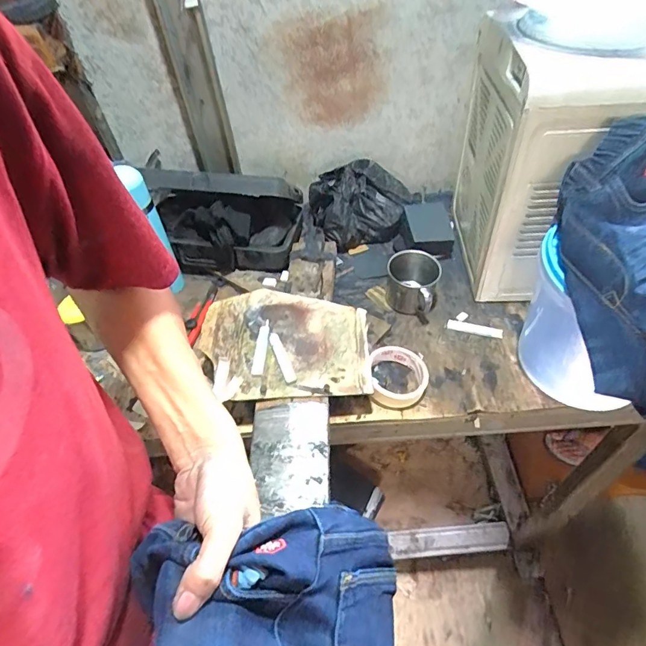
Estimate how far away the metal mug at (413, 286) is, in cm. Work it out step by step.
Endpoints: (421, 250), (421, 322)
Real span ≈ 11.8 cm
Apparent span = 322 − 250 = 72 px
Focal length ≈ 440 px
Depth = focal length × real span / apparent span = 440 × 11.8 / 72 = 72.1 cm
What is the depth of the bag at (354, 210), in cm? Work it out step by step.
Endpoints: (308, 202), (411, 202)
Real span ≈ 20.0 cm
Apparent span = 411 − 308 = 103 px
Depth = focal length × real span / apparent span = 440 × 20.0 / 103 = 85.4 cm
